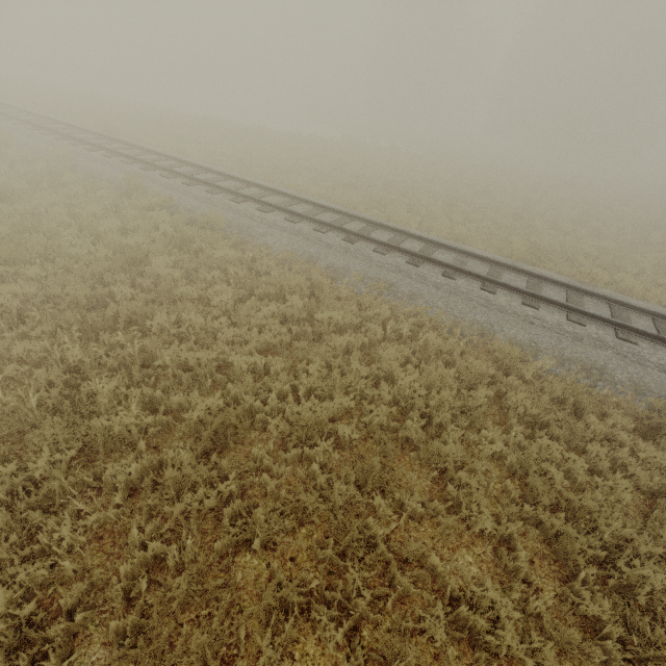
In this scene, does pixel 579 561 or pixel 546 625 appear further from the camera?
pixel 579 561

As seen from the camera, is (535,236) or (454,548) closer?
(454,548)

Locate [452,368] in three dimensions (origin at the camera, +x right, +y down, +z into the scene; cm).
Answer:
(237, 71, 662)

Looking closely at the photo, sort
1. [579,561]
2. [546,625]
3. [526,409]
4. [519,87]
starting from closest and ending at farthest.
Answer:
[546,625], [579,561], [526,409], [519,87]

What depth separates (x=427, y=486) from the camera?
4.95 m

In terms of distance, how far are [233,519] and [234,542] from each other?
296mm

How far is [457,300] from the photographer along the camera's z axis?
863 centimetres

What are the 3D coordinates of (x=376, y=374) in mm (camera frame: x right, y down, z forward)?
(847, 806, 6527)

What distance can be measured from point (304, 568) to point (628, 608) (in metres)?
3.73

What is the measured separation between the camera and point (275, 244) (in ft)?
32.9

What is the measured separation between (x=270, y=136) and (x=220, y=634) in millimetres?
31712

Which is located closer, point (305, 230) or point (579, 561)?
point (579, 561)

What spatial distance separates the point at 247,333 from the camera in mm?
6824

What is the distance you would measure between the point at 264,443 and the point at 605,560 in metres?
4.85

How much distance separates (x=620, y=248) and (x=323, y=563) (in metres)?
19.4

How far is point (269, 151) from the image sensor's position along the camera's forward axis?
21500 millimetres

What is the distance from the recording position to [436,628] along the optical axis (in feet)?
11.1

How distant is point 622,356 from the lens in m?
7.53

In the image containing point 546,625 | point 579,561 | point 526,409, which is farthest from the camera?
point 526,409

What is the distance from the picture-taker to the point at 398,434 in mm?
5637

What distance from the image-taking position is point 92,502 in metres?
4.15

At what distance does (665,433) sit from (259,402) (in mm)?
7697
